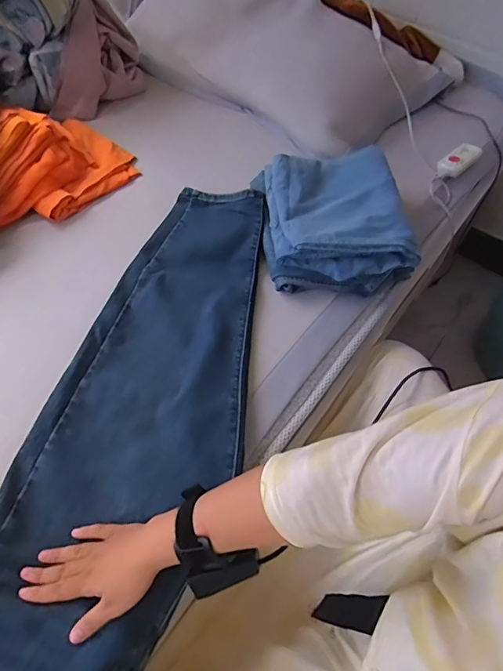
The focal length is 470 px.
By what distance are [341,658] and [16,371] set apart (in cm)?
55.8

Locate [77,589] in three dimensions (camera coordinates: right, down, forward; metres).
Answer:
(-0.177, 0.259, 0.475)

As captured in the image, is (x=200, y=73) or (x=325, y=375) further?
(x=200, y=73)

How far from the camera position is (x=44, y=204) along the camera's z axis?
2.718 ft

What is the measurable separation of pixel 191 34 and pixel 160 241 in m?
0.61

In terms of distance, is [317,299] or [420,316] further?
[420,316]

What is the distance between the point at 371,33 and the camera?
1.04 metres

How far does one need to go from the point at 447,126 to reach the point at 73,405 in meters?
1.08

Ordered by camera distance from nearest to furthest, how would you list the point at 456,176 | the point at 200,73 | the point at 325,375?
1. the point at 325,375
2. the point at 456,176
3. the point at 200,73

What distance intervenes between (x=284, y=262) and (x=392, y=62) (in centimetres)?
63.7

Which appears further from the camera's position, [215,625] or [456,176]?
[456,176]

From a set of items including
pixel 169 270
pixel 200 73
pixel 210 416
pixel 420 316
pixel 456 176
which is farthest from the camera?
pixel 420 316

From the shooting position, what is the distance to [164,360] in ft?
2.18

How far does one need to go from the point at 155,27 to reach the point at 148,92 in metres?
0.15

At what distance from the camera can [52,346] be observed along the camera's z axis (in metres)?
0.72

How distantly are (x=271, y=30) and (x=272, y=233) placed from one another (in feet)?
2.06

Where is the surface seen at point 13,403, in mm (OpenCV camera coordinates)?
(-344, 98, 675)

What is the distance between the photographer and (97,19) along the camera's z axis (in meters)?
0.98

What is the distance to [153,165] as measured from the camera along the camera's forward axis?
1.12 m

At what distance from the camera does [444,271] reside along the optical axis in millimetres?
1491

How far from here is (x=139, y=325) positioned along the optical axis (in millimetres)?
703

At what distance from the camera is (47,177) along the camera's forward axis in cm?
83.5

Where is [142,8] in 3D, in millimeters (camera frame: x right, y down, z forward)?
(-248, -741, 1057)
